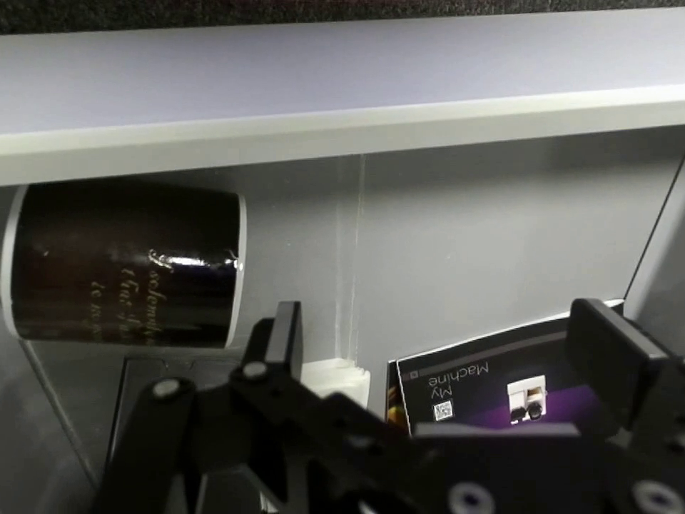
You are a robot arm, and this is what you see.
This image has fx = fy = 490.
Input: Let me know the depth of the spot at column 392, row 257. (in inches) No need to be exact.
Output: About 14in
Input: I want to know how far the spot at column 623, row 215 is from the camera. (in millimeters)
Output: About 384mm
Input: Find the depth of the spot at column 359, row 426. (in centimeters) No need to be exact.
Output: About 9cm
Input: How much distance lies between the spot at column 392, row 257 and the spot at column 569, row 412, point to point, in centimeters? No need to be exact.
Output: About 26cm
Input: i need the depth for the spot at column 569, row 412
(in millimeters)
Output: About 466mm
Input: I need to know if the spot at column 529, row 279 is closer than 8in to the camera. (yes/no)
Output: No
